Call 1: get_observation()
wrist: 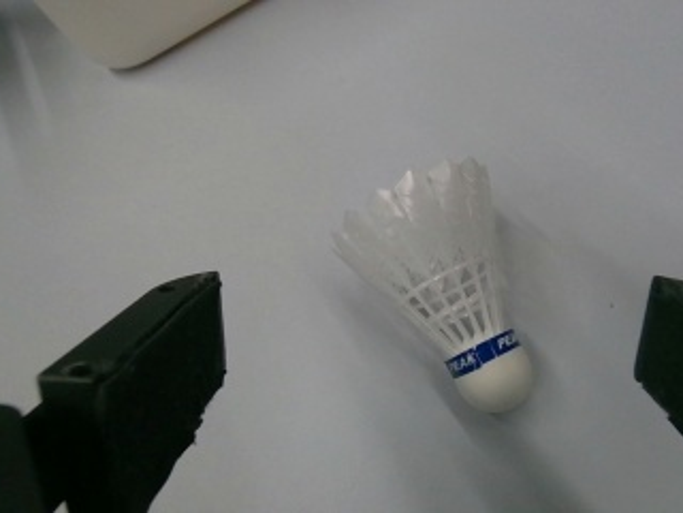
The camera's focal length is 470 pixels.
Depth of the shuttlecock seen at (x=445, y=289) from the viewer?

0.150 m

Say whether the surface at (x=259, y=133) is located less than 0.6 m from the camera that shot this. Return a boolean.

true

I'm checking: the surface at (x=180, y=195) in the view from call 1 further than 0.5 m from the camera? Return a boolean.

false

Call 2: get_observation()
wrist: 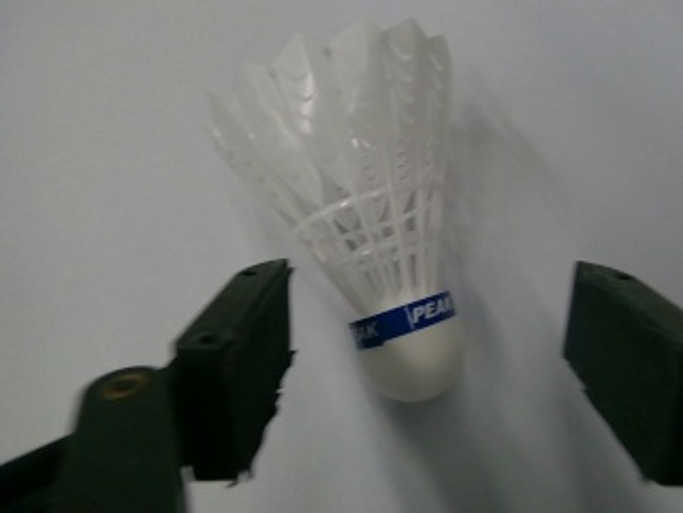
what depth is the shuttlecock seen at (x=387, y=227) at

0.089 m

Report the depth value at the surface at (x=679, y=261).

0.110 m

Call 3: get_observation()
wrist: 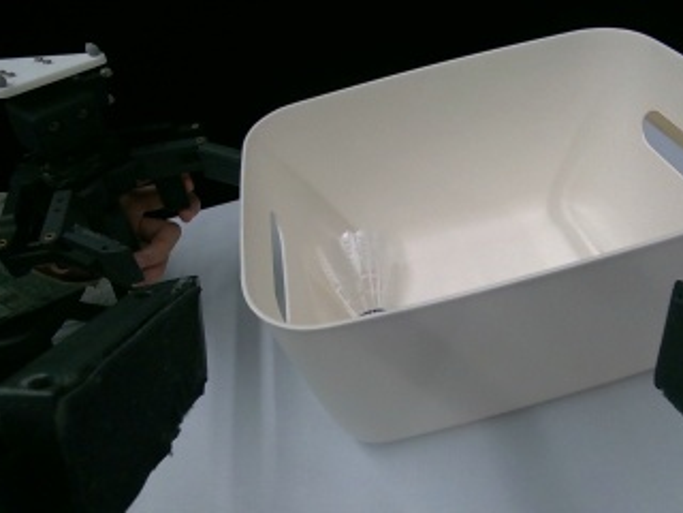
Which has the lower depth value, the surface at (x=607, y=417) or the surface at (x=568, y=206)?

the surface at (x=607, y=417)

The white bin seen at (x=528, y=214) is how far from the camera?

0.389 m

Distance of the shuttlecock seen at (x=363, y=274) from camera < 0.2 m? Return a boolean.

false

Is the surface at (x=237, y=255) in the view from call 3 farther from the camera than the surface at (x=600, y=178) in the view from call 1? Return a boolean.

true

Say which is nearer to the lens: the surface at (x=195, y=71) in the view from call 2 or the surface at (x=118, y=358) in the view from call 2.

the surface at (x=118, y=358) in the view from call 2

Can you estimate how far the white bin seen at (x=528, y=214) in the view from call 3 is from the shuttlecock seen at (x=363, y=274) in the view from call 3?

0.162 m

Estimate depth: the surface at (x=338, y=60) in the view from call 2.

0.087 m

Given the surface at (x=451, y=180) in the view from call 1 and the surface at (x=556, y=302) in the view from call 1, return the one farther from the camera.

the surface at (x=556, y=302) in the view from call 1

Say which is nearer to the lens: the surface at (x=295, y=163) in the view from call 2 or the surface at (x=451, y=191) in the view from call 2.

the surface at (x=295, y=163) in the view from call 2

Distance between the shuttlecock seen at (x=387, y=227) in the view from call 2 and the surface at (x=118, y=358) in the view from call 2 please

0.113 m

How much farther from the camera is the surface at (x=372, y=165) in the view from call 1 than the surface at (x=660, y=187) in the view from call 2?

0.114 m

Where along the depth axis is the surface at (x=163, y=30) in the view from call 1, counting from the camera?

0.310 m

